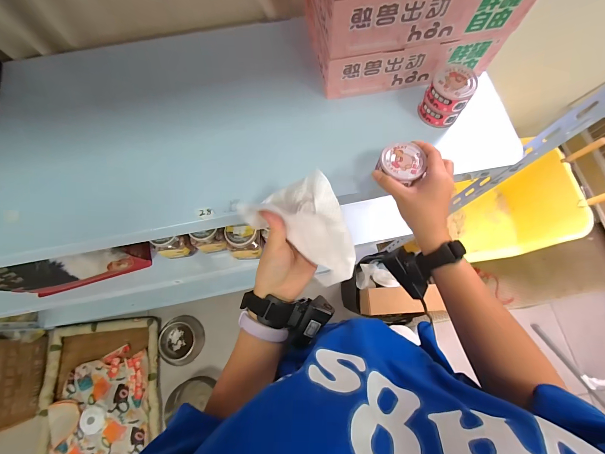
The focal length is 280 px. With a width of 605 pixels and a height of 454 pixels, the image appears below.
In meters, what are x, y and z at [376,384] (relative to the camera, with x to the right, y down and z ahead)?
(0.068, 0.144, 0.255)

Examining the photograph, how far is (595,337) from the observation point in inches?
47.18

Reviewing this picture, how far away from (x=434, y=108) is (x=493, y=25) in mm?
128

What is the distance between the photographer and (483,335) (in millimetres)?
325

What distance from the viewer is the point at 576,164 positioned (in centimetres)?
129.1

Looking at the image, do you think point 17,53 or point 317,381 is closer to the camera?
point 317,381

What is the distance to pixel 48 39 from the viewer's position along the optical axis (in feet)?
1.67

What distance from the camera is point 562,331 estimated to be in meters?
1.21

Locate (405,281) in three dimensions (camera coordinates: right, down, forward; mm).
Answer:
(138, 74, 374)

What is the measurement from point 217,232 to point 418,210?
1.716 feet

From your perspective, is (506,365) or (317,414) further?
(506,365)

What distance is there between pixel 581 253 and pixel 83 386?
2.18 meters

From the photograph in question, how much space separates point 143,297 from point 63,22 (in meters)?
1.02

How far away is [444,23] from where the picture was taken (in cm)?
38.1

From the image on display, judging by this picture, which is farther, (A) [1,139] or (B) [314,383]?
(A) [1,139]

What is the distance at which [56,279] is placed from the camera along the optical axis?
0.70m

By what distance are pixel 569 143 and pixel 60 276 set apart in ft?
6.56

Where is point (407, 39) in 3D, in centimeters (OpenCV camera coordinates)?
(14.9, -26.6, 39.7)

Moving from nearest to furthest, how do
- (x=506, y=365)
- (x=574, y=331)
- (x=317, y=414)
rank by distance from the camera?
(x=317, y=414) < (x=506, y=365) < (x=574, y=331)

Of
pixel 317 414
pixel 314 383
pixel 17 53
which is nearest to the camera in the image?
pixel 317 414

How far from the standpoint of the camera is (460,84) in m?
0.41

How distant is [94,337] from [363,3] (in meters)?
1.43

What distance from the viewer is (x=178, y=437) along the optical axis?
0.27 m
